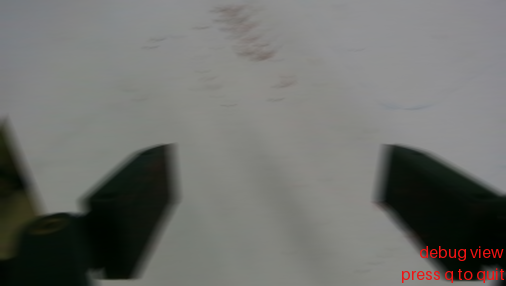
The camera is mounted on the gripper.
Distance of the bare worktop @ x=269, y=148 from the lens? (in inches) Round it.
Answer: 10
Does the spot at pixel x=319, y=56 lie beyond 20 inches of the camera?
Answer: Nope
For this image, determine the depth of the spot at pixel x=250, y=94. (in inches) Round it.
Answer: 10
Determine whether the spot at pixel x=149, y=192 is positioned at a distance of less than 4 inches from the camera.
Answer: Yep
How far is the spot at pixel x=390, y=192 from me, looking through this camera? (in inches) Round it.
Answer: 4
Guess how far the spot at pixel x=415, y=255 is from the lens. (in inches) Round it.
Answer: 9
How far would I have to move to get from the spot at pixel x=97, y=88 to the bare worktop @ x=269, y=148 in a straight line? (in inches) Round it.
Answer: 8
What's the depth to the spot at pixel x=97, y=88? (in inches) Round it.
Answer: 11
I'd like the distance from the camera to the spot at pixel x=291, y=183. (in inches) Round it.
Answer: 10
